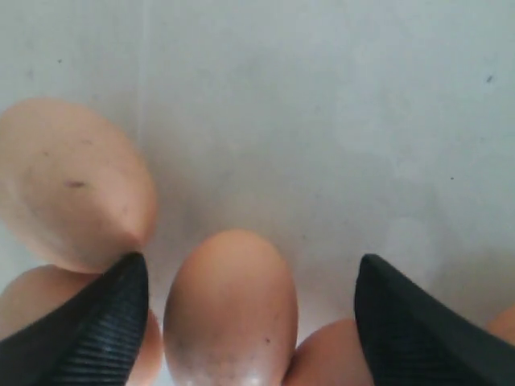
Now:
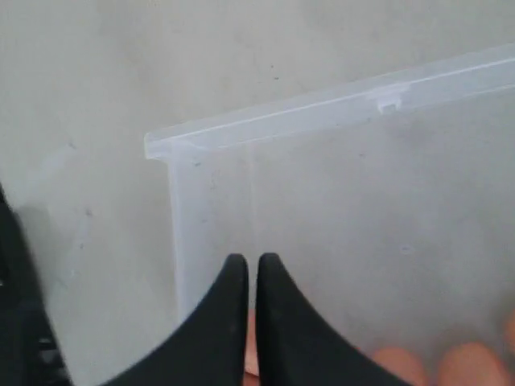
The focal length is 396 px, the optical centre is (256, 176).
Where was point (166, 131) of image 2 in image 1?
out of view
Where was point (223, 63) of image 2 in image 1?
out of view
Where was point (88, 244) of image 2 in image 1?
out of view
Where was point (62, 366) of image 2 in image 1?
out of view
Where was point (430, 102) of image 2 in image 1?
out of view
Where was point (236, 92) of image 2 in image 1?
out of view
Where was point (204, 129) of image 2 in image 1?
out of view
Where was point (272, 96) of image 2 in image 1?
out of view
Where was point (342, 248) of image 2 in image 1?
[291, 131]
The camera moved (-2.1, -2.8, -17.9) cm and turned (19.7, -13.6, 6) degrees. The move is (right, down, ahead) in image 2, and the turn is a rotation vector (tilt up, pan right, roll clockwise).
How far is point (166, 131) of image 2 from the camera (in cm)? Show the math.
In image 1: out of view, so can't triangulate
Estimated depth: about 37.2 cm
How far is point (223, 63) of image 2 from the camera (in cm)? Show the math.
In image 1: out of view, so can't triangulate
Estimated depth: about 35.8 cm
